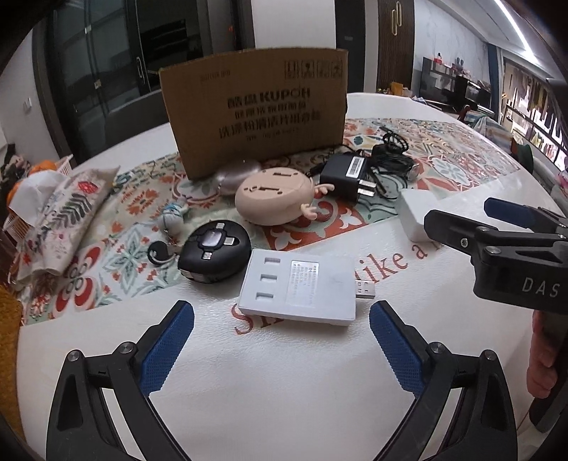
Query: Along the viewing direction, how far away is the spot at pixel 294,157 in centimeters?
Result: 28 cm
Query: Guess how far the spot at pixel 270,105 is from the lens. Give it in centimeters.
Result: 21 cm
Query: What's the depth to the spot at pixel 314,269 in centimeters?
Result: 14 cm
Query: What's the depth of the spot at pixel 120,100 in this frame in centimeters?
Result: 94 cm
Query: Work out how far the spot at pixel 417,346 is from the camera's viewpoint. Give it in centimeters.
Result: 7 cm
